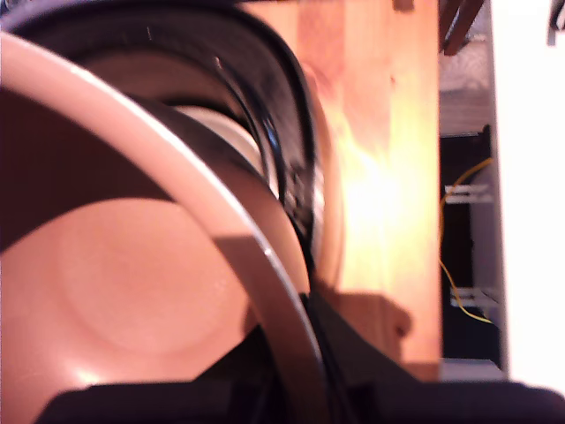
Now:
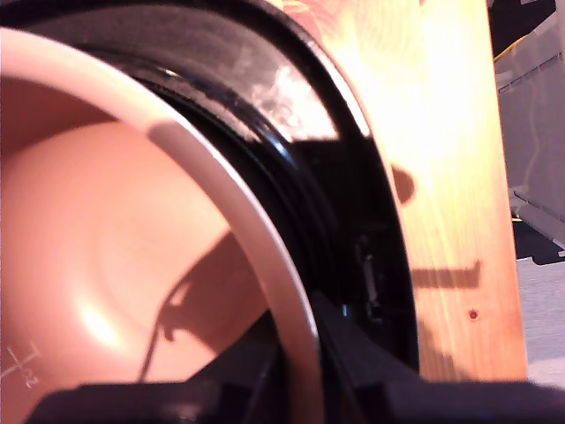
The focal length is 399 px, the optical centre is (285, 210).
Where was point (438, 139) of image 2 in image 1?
[391, 183]
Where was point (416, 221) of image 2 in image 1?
[364, 243]
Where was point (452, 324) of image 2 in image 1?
[380, 338]
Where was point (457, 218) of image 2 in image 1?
[397, 248]
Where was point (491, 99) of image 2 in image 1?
[434, 161]
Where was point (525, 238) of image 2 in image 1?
[495, 343]
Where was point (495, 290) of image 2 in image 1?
[420, 314]
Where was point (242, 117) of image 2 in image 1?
[239, 87]
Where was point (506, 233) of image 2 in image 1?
[434, 268]
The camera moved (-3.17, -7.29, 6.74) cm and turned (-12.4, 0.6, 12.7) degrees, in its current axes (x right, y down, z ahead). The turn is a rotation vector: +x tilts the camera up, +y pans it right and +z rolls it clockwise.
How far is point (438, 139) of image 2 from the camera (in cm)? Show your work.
Same point in image 1: (391, 183)
Lens distortion: small
Corrected for the turn = (391, 183) rotated by (12.4, -0.6, -12.7) degrees = (373, 71)
Parallax in y = 71 - 139 = -68 px
Pixels from centre = 71 - 210 = -139 px
Depth = (focal length * move down - pixels from centre * move ahead) / parallax = (399 * (-7.29) - (-139) * 6.74) / (-68) = (-2908.71 - (-936.86)) / (-68) = -1971.85 / (-68) = 29.0 cm
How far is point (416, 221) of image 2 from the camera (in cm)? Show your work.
Same point in image 1: (364, 243)
Lens distortion: small
Corrected for the turn = (364, 243) rotated by (12.4, -0.6, -12.7) degrees = (356, 139)
Parallax in y = 139 - 221 = -82 px
Pixels from centre = 139 - 210 = -71 px
Depth = (focal length * move down - pixels from centre * move ahead) / parallax = (399 * (-7.29) - (-71) * 6.74) / (-82) = (-2908.71 - (-478.54)) / (-82) = -2430.17 / (-82) = 29.6 cm
